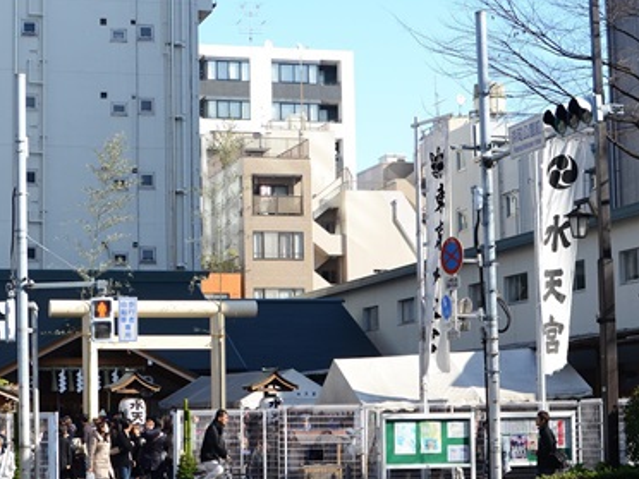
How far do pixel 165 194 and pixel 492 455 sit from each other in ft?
122

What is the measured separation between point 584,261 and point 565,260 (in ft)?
46.1

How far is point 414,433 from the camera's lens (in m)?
26.4

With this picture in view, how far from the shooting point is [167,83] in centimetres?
5731

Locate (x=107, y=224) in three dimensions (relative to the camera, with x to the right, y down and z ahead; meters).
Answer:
(-8.01, -0.59, 52.64)

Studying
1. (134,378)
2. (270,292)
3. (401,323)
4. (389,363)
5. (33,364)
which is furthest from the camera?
(270,292)

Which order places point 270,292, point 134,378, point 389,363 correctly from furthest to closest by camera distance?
point 270,292, point 134,378, point 389,363

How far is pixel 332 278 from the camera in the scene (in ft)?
249

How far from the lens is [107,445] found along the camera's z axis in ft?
90.4

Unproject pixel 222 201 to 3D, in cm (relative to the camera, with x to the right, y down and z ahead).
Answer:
(-536, -209, 7735)

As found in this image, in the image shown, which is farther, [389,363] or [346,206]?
[346,206]

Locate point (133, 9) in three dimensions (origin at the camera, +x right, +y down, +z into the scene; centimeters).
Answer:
(-764, -944, 5737)

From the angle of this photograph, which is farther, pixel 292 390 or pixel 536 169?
pixel 292 390

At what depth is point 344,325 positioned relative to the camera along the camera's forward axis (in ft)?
173

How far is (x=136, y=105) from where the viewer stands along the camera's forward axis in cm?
5686

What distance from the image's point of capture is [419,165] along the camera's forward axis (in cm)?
2800

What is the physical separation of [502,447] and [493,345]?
606cm

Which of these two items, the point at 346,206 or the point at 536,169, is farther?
the point at 346,206

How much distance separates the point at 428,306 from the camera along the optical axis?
27519 millimetres

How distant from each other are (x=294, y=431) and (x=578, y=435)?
5642mm

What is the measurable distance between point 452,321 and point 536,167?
132 inches

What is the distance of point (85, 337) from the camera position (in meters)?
32.7

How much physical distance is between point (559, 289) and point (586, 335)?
11.9 meters
